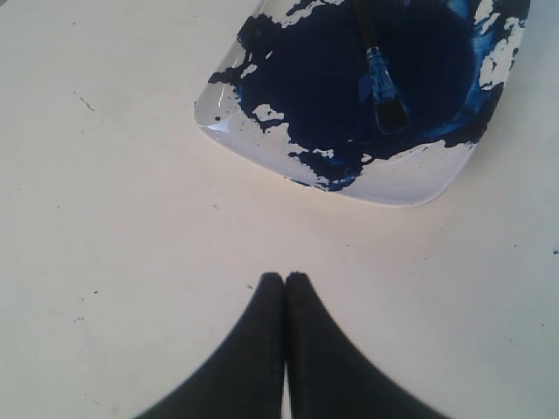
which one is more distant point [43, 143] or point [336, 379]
Point [43, 143]
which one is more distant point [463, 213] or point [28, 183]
Point [28, 183]
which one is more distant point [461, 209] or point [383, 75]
Point [383, 75]
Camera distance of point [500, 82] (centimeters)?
32.4cm
